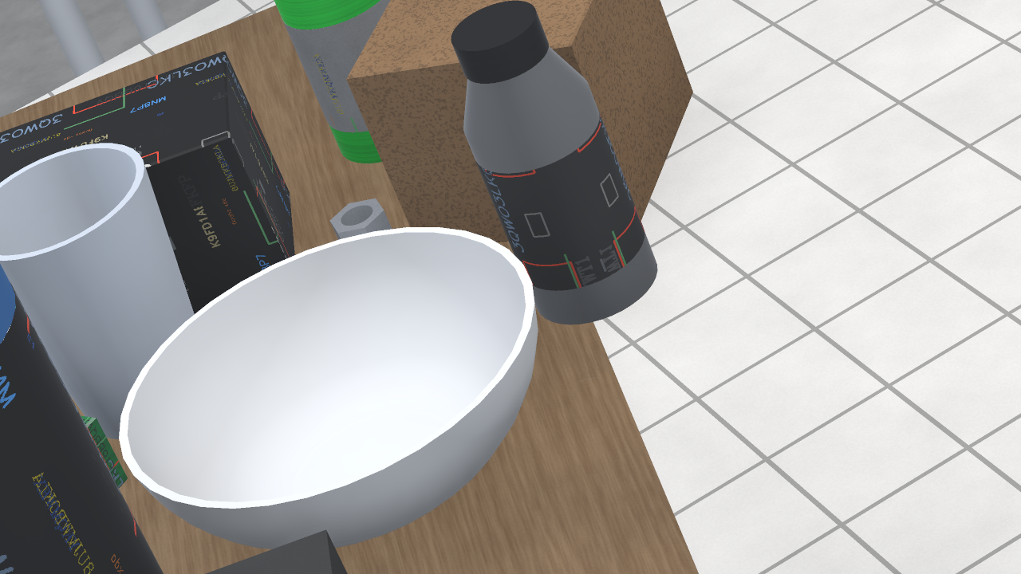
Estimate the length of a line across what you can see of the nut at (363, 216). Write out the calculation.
Physical size ≈ 2.1 cm
Edges: (331, 223), (385, 213)
Size in the image = √((385 - 331)² + (223 - 213)²) = 55 px
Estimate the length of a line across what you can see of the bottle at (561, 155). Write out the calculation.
Physical size ≈ 4.5 cm
Edges: (485, 186), (608, 137)
Size in the image = √((608 - 485)² + (186 - 137)²) = 132 px
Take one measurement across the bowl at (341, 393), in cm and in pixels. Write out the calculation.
Physical size ≈ 13.8 cm
Edges: (139, 480), (535, 310)
Size in the image = √((535 - 139)² + (480 - 310)²) = 431 px
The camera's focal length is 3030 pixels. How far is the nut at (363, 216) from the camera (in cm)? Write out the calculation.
Distance = focal length × physical size / size in the image = 3030 × 2.1 / 55 = 115.7 cm
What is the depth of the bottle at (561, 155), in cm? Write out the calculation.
Distance = focal length × physical size / size in the image = 3030 × 4.5 / 132 = 103.3 cm
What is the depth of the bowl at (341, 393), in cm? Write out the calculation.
Distance = focal length × physical size / size in the image = 3030 × 13.8 / 431 = 97.0 cm
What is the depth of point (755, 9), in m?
1.182
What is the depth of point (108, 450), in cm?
105.1
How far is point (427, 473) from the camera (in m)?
0.935
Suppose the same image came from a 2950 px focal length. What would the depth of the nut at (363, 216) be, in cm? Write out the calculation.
Distance = focal length × physical size / size in the image = 2950 × 2.1 / 55 = 112.6 cm
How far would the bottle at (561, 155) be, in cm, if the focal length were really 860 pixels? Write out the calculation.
Distance = focal length × physical size / size in the image = 860 × 4.5 / 132 = 29.3 cm
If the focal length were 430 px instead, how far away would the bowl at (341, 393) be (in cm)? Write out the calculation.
Distance = focal length × physical size / size in the image = 430 × 13.8 / 431 = 13.8 cm
